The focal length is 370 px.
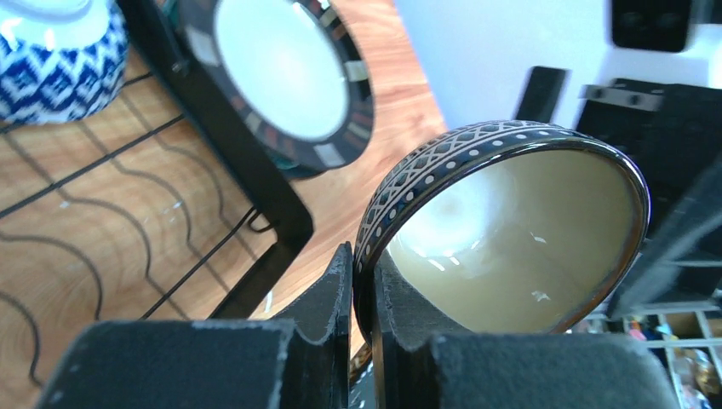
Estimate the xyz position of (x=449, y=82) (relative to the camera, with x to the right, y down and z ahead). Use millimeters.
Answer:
(172, -265, 775)

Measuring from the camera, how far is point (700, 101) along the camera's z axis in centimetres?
18.5

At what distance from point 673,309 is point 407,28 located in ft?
2.431

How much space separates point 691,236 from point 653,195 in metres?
0.052

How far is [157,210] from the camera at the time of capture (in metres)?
0.272

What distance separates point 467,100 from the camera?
769mm

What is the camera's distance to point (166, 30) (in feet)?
0.783

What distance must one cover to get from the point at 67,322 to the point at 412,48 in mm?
688

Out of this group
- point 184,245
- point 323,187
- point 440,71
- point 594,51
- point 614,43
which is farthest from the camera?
point 440,71

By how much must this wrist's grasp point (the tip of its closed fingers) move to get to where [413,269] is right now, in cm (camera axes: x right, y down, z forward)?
(2.1, 0.9, 1.1)

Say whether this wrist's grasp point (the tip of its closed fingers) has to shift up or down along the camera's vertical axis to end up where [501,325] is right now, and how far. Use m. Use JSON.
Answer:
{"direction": "down", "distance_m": 0.035}

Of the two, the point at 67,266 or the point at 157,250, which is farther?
the point at 157,250

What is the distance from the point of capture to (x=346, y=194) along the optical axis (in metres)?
0.447

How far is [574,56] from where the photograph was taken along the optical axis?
654 millimetres

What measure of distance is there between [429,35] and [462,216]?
2.303 feet

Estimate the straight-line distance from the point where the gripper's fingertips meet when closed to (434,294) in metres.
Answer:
0.039

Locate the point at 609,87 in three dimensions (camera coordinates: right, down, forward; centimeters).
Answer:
(14.7, -7.3, 22.1)

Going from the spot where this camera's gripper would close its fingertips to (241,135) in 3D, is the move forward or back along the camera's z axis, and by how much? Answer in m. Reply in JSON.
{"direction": "forward", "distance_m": 0.127}

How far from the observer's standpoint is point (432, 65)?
77.9 centimetres

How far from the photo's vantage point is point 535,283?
0.163 metres

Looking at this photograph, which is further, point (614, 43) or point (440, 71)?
point (440, 71)

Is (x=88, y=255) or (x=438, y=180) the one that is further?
(x=88, y=255)

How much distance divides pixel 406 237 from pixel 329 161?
203mm

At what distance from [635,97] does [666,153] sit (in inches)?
1.49

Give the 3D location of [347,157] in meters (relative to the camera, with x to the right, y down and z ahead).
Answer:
(-0.020, -0.051, 0.372)

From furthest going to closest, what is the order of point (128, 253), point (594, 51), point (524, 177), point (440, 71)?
point (440, 71)
point (594, 51)
point (128, 253)
point (524, 177)

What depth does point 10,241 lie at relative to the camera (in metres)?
0.205
